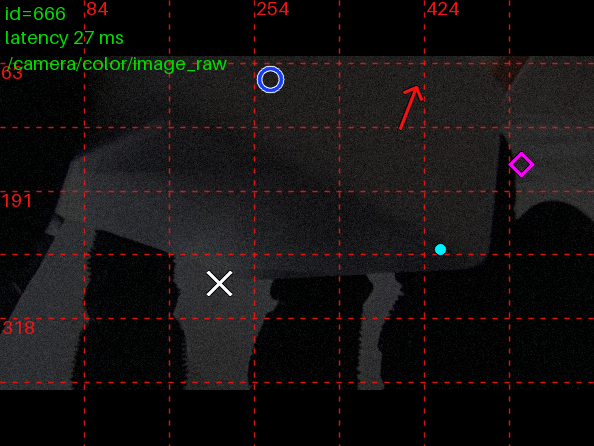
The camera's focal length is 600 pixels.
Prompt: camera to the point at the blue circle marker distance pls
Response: approx. 7.7 cm

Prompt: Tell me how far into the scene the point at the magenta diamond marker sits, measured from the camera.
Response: approx. 65.9 cm

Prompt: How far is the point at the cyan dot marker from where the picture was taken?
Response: approx. 10.0 cm

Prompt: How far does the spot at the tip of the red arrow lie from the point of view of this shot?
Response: approx. 9.5 cm

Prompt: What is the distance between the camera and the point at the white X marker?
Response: approx. 83.9 cm

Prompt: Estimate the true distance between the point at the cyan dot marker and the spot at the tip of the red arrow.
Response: approx. 2.6 cm

